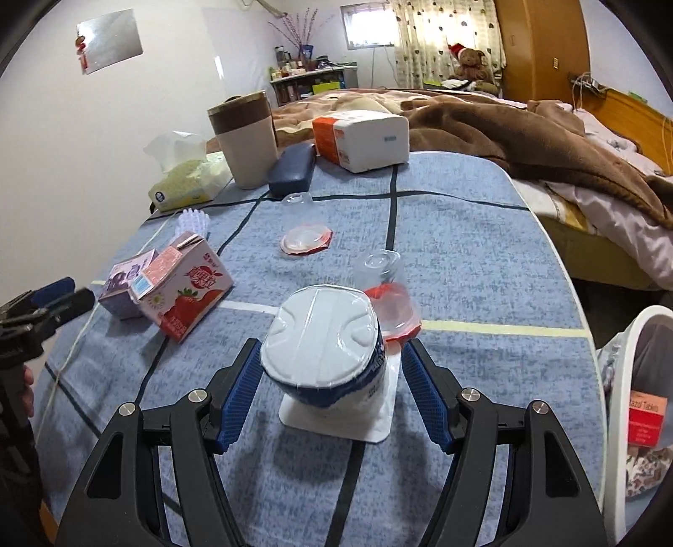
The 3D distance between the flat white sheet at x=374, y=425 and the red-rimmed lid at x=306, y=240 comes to 16 cm.
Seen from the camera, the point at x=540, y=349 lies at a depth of 12 cm.
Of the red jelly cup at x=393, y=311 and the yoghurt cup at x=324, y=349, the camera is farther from the red jelly cup.
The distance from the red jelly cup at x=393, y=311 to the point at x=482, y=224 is 14 cm.
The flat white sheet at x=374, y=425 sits 12 cm from the camera.
